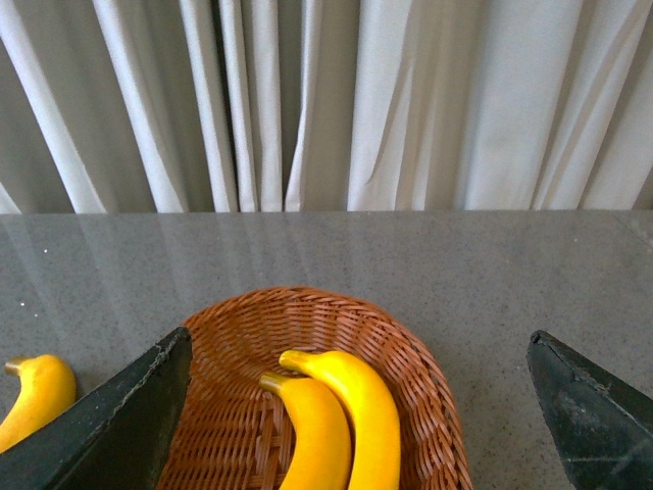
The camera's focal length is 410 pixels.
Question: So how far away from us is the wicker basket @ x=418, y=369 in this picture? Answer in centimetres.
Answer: The camera is 31.0 centimetres from the wicker basket @ x=418, y=369.

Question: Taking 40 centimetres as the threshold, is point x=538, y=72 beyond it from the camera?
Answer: yes

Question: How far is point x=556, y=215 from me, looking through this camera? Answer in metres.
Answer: I'd estimate 0.629 metres.

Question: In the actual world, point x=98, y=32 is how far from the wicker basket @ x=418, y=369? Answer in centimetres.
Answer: Around 58.4 centimetres.

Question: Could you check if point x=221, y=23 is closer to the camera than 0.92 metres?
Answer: yes

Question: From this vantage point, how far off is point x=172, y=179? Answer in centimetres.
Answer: The camera is 62.4 centimetres from point x=172, y=179.

